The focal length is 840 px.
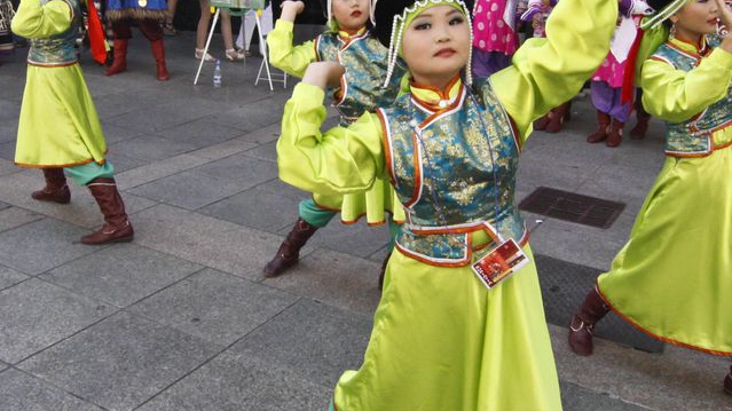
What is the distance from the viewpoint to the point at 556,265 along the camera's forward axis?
5.15 metres

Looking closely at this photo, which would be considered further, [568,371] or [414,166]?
[568,371]

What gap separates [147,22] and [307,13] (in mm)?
3788

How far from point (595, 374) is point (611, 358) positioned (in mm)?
201

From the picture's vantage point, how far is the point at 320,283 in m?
4.71

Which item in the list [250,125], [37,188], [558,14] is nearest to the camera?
[558,14]

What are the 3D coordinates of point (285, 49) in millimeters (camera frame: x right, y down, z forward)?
(-415, -803, 4275)

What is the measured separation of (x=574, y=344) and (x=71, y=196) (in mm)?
3713

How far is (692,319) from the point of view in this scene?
3660 mm

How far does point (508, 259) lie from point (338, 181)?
21.9 inches

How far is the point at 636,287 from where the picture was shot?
3786 millimetres

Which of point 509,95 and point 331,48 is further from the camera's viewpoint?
point 331,48

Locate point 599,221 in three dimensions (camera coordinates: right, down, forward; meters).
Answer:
(1.61, 0.11, 5.89)

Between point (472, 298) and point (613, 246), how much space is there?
3202 mm

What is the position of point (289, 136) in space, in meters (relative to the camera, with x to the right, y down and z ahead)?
(-0.22, -0.20, 2.39)

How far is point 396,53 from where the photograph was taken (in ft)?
8.12

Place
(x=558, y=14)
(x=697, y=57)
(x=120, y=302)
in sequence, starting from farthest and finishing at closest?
(x=120, y=302) > (x=697, y=57) > (x=558, y=14)

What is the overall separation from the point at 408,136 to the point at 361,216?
2.56 metres

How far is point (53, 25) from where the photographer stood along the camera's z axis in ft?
16.5

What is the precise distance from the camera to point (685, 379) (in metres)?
3.88

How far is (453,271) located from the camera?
2.52 metres

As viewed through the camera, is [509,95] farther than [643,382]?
No

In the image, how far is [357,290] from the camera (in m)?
4.65
